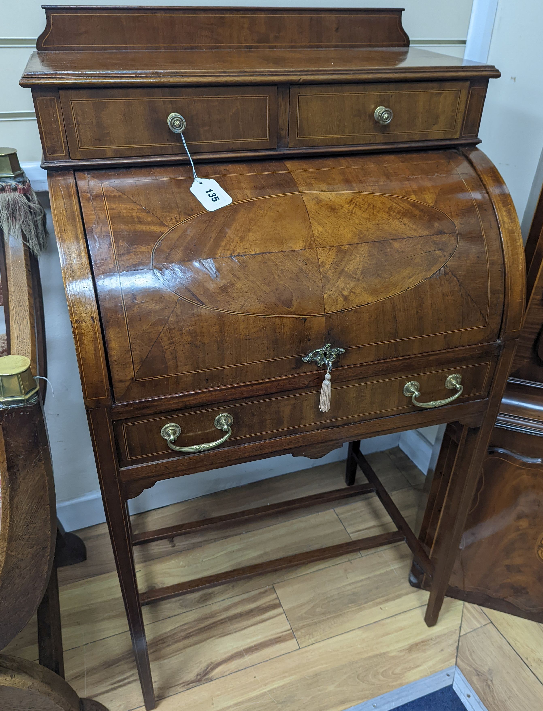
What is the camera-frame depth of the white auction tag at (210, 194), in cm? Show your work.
Edge pixels: (196, 177), (222, 207)
True span parallel to the image plane ≈ 7.2 cm
Span in the image = √((222 - 196)² + (207 - 177)²) = 40 px
Focal length ≈ 520 px
Depth = focal length × true span / span in the image = 520 × 7.2 / 40 = 93.6 cm
